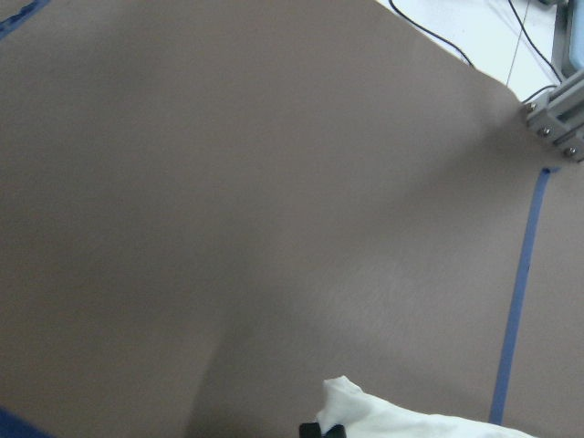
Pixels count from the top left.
Query: does the camera sit more than 600 mm from pixel 100,199
Result: no
Query: How far is pixel 57,83 from where the picture was taken (millimeters)?
Result: 260
Query: So how far away from us is pixel 521,287 in this picture (millimeters)?
Result: 326
